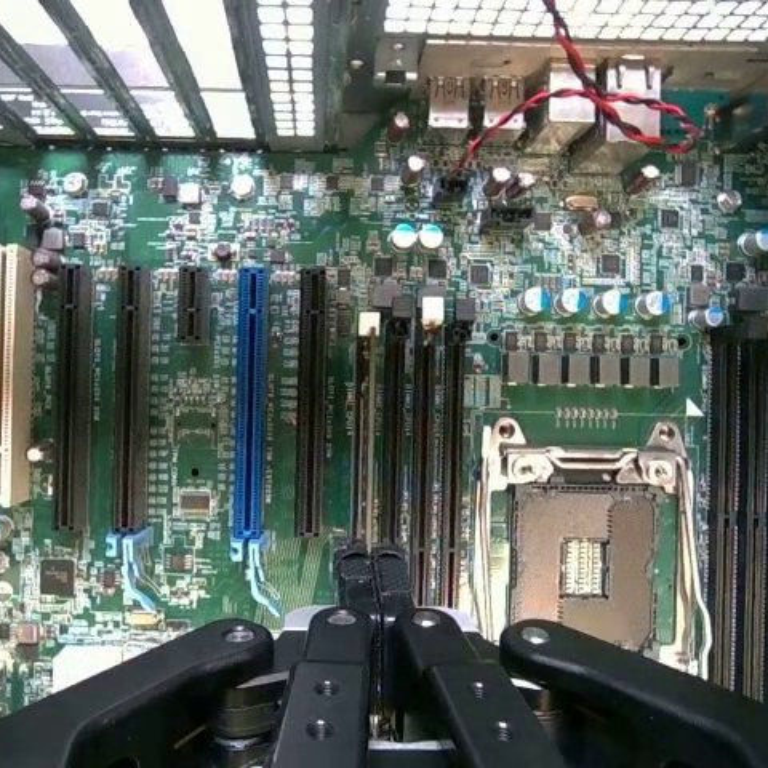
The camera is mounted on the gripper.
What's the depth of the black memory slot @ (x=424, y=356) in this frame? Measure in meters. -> around 0.212 metres
